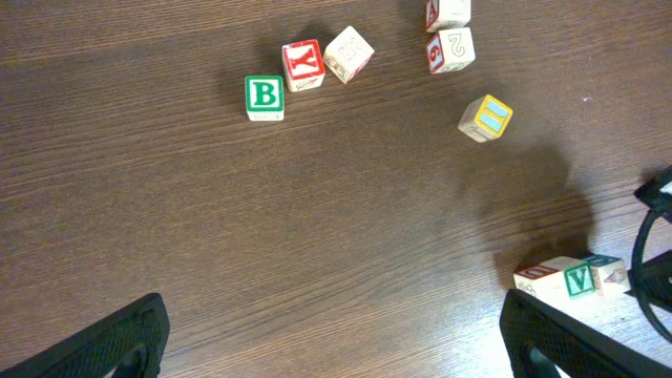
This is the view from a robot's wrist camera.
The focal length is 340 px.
<question>If the blue-faced cube at x=486, y=117 tows the red-lettered pale wooden cube at x=301, y=57 behind it, which way is the pair heading in the image, right or left?</question>
<answer>Right</answer>
<question>A pointer held at the red-lettered pale wooden cube at x=301, y=57 should indicate the blue-faced cube at x=486, y=117. Which way in the image does it aim horizontally, left or right?</question>
<answer>Right</answer>
